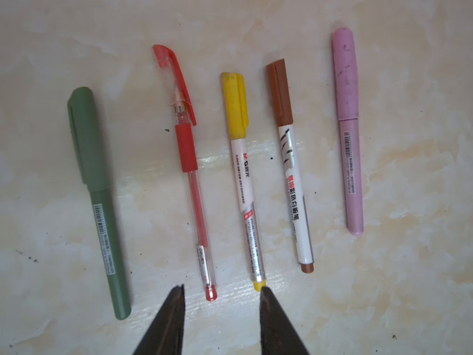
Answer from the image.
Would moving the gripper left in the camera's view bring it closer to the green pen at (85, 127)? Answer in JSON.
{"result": "yes"}
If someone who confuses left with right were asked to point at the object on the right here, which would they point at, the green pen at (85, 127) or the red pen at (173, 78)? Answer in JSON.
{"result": "the green pen"}
